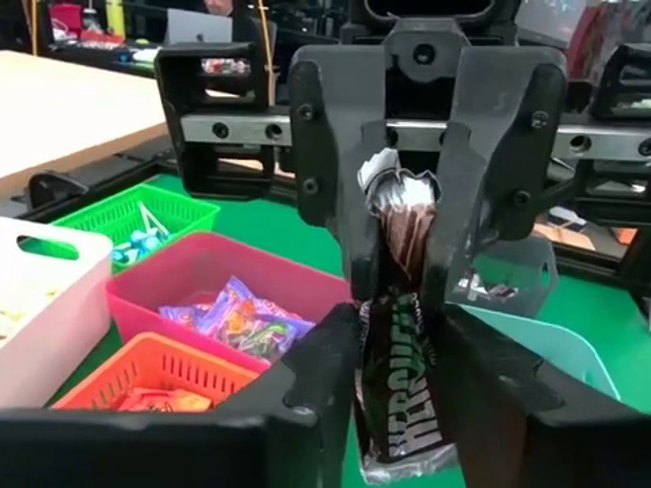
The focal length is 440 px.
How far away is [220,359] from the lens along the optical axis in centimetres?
30.3

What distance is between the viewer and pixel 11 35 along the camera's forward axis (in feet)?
6.393

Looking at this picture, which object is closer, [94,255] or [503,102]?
[503,102]

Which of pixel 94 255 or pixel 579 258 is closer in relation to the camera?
pixel 94 255

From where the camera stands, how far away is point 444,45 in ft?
0.464

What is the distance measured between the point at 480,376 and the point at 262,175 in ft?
0.427

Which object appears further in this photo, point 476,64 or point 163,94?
point 163,94

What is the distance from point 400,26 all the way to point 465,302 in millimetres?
351

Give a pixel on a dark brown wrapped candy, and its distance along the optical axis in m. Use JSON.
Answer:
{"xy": [395, 338], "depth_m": 0.096}

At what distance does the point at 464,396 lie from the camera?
0.079 metres

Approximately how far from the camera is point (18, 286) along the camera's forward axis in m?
0.384

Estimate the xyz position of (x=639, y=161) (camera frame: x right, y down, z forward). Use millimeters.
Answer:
(109, -28, 148)

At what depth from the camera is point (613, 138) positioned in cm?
13.5

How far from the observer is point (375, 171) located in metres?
0.107

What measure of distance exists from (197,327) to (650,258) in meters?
0.562

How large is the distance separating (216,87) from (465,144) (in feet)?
0.322

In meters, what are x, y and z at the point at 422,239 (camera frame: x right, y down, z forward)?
(0.021, -0.001, 0.095)

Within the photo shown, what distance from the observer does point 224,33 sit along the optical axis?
2.183 metres
